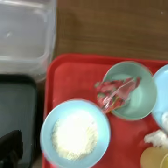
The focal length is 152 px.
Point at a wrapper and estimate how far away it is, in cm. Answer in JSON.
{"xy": [117, 91], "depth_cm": 30.0}
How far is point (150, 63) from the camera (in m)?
0.372
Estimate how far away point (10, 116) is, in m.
0.284
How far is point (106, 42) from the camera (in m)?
0.366
